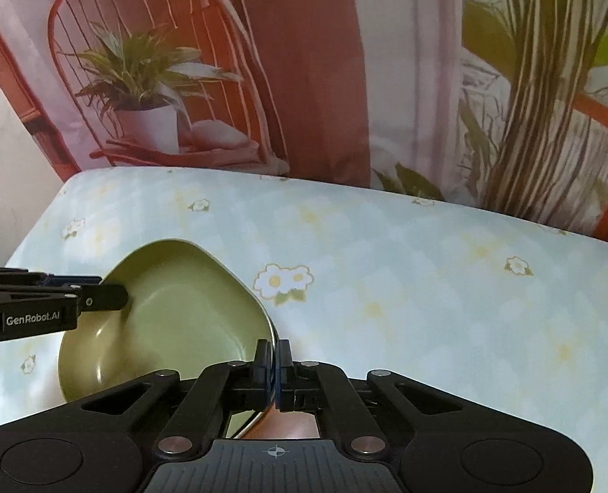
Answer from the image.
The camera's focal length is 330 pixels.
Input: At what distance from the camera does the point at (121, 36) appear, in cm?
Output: 32.9 cm
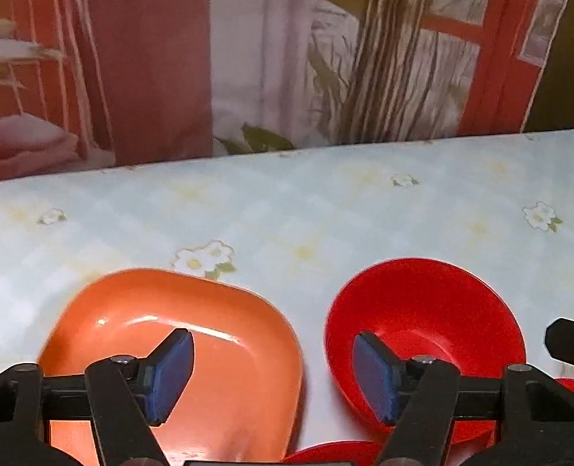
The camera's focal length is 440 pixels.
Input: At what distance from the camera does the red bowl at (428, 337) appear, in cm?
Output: 27.7 cm
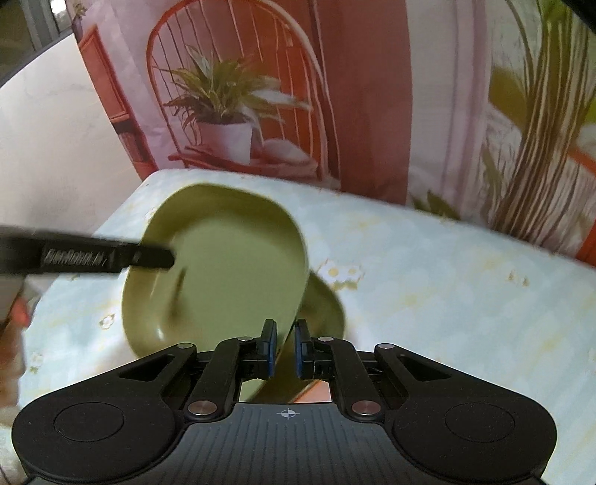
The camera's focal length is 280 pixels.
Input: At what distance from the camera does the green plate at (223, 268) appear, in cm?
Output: 18.9 cm
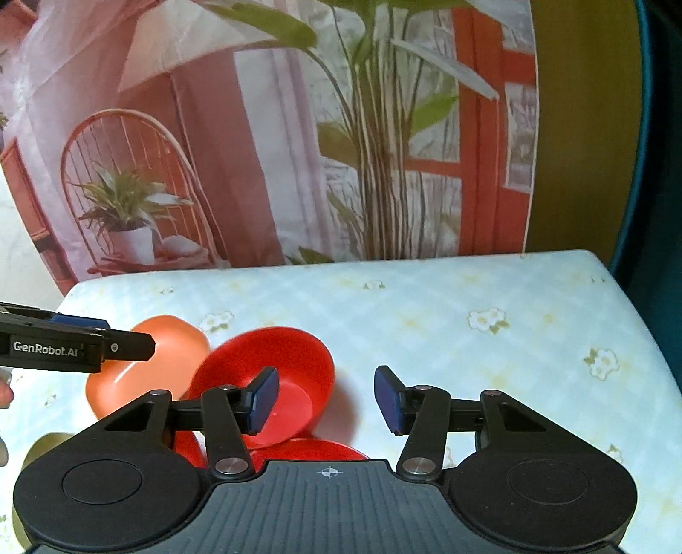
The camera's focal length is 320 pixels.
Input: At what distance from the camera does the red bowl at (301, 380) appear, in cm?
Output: 27.4 cm
